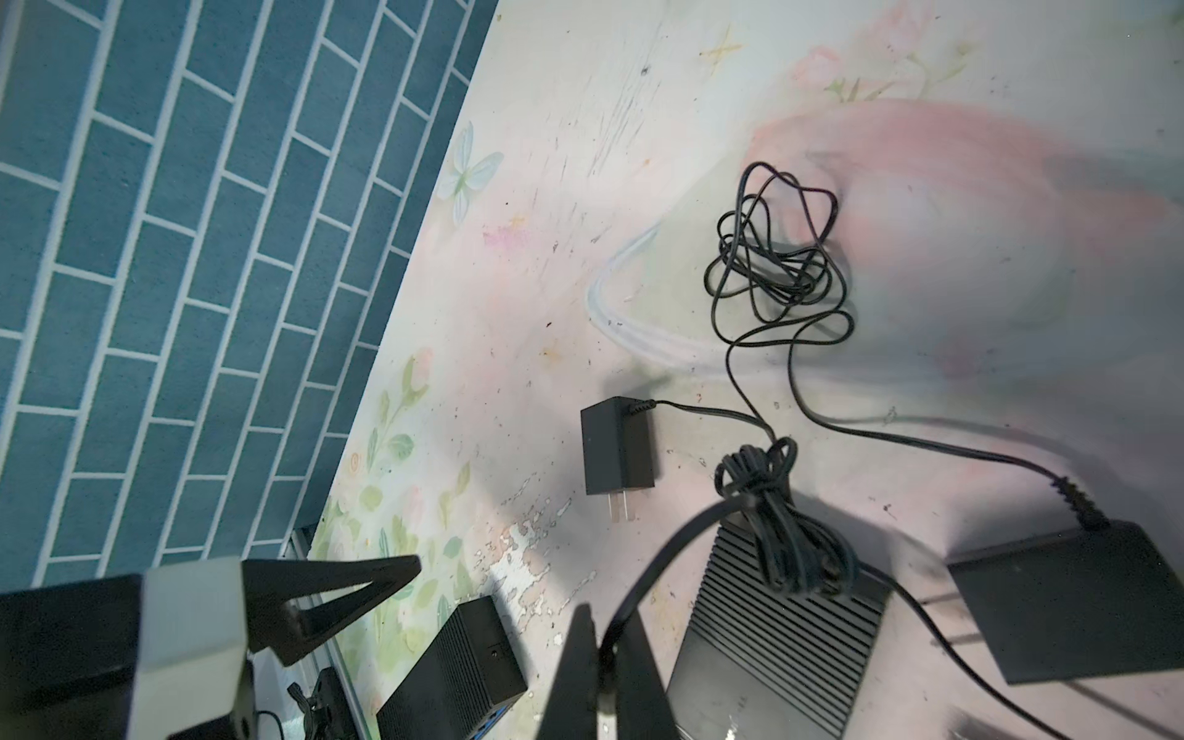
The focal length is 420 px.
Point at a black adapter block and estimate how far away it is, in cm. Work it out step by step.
Position in the image: (618, 451)
Edge pixels: (583, 447), (650, 441)
Apparent size = √((650 − 583)² + (447 − 441)²) = 67 px
Physical size ≈ 4.1 cm
Distance from the camera = focal length × physical size ÷ apparent size = 420 × 4.1 ÷ 67 = 25.7 cm
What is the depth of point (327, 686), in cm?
43.0
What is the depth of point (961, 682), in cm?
15.4
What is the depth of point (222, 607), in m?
0.11
